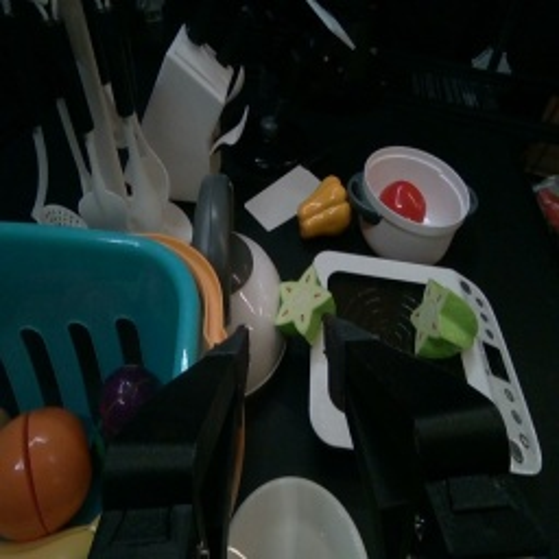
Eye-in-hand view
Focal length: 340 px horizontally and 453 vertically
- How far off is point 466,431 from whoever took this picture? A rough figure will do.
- 57 millimetres
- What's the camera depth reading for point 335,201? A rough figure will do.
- 406 millimetres
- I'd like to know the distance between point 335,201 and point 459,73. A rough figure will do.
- 476 millimetres
